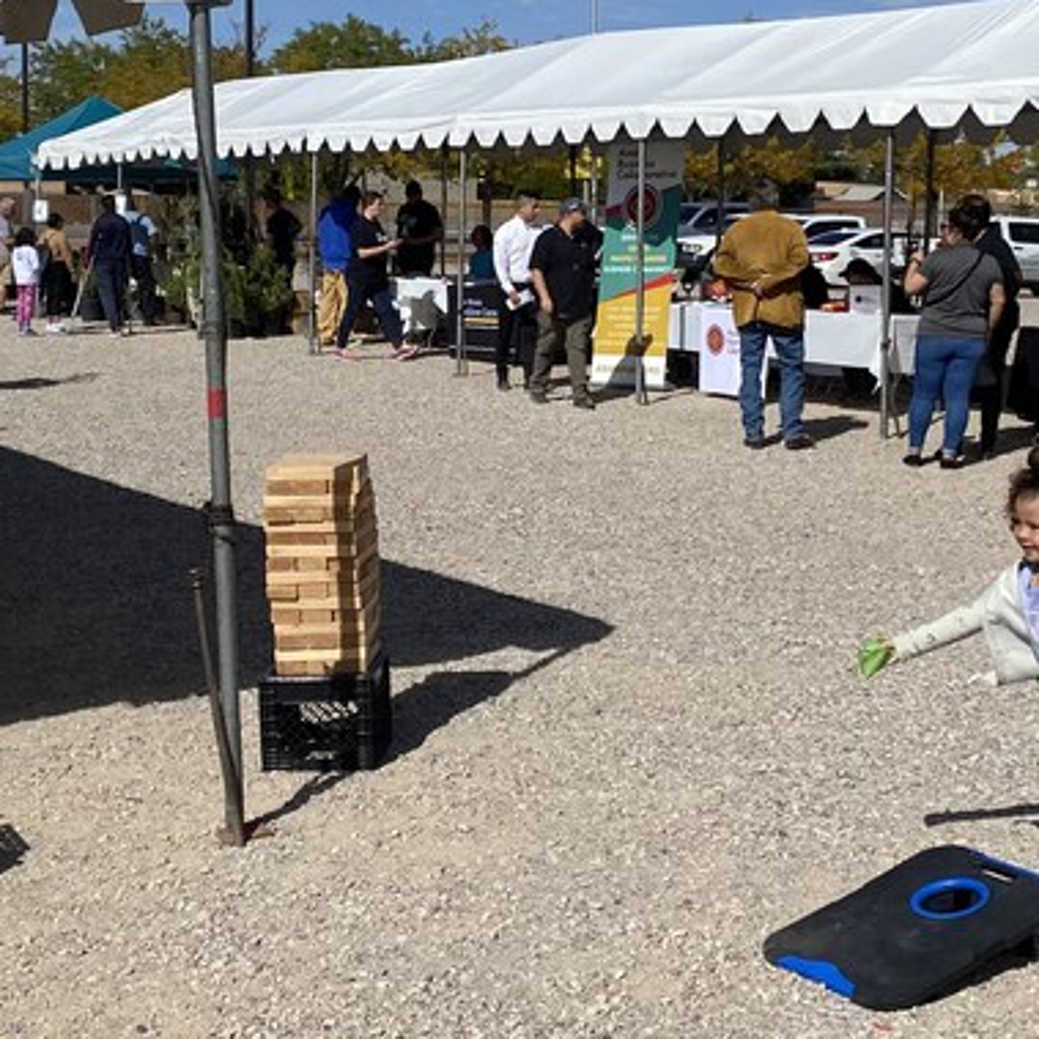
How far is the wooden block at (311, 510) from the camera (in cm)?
619.9
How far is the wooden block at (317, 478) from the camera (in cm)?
623.8
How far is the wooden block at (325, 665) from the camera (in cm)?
623.8
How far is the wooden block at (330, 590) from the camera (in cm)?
619.9
